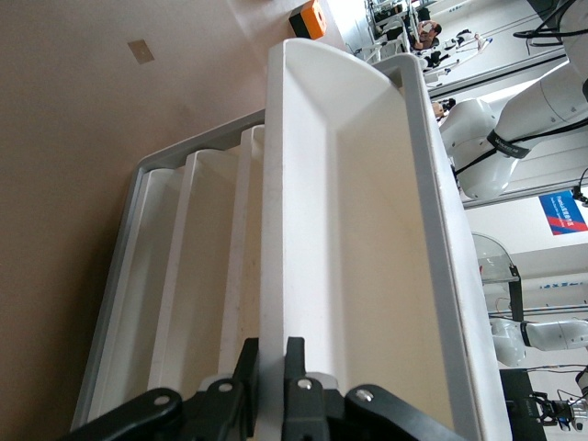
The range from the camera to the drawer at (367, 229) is 26.9 centimetres.
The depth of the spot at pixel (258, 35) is 68.6 centimetres.
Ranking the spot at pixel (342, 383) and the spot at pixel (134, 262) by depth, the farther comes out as the spot at pixel (134, 262).
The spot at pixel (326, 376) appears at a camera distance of 13.4 centimetres.
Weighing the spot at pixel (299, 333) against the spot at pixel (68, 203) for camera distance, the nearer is the spot at pixel (299, 333).
